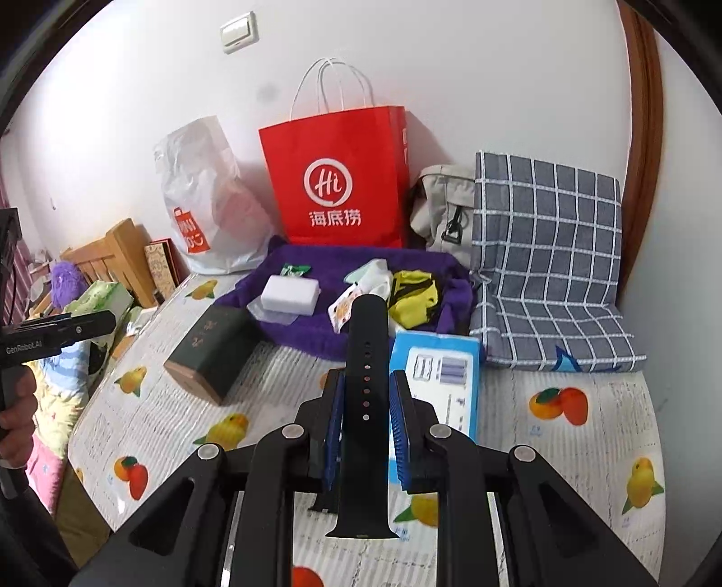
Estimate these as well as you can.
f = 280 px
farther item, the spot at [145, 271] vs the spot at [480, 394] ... the spot at [145, 271]
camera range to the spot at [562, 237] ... 32.2 cm
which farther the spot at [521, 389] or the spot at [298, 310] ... the spot at [298, 310]
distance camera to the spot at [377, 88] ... 38.8 cm
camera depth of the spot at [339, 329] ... 36.3 cm
